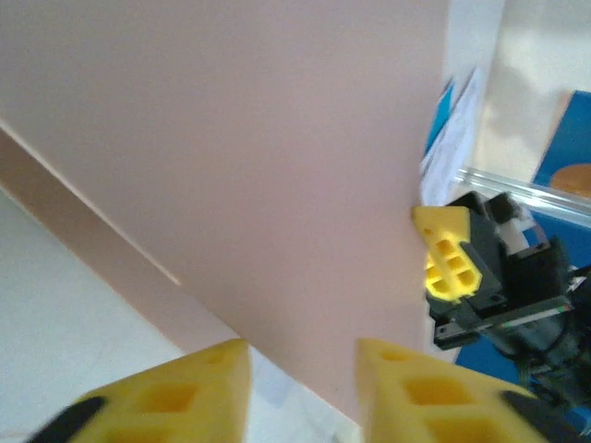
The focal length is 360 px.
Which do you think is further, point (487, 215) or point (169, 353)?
point (487, 215)

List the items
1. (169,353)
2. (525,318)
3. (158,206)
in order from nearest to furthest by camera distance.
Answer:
(158,206)
(169,353)
(525,318)

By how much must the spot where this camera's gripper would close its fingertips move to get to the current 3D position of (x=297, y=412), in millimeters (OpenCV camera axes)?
(0, 170, 293)

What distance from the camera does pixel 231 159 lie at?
0.131 m

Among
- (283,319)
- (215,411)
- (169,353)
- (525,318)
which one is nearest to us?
(215,411)

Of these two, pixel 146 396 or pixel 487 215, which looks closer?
pixel 146 396

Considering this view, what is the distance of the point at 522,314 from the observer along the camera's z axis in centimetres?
22.8

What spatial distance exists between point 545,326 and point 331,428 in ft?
1.416

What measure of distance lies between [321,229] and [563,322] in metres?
0.203

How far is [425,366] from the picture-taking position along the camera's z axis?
0.074m

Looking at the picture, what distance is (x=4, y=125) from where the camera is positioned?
0.078 m

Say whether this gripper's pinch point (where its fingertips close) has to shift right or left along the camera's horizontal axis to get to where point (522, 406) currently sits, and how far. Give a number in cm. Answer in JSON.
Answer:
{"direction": "right", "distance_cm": 3.6}

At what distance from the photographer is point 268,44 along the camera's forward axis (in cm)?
14.6

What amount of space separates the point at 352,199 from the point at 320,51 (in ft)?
0.253

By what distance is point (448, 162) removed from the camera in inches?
22.81

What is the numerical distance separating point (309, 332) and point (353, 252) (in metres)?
0.055

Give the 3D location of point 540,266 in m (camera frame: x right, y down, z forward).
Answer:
(0.159, 0.030, 0.234)

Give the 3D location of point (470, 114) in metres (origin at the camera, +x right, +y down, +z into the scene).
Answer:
(0.283, -0.172, 0.585)

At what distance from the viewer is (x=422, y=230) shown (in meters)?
0.243

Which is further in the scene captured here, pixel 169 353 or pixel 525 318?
pixel 525 318

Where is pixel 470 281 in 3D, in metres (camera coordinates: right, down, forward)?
(0.112, 0.039, 0.231)

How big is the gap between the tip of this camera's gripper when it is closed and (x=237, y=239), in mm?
53

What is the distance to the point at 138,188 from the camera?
0.102m

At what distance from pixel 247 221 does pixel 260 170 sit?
22mm

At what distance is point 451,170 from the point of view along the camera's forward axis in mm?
618

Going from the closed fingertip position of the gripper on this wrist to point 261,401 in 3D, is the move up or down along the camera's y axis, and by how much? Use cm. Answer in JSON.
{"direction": "down", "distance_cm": 11.1}

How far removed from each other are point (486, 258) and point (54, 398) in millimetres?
233
